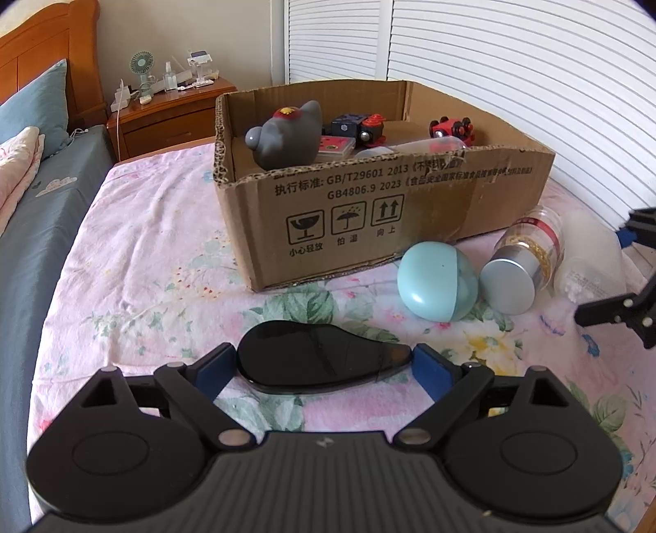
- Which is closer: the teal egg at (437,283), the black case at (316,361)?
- The black case.
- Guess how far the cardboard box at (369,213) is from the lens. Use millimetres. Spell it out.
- One hundred sixty-nine millimetres.
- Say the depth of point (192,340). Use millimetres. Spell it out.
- One hundred sixty-three millimetres.
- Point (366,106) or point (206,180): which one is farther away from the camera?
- Point (366,106).
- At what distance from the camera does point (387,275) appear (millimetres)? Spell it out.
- One hundred ninety-eight millimetres.
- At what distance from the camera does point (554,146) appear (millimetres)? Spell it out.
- Three hundred eighty-four millimetres.
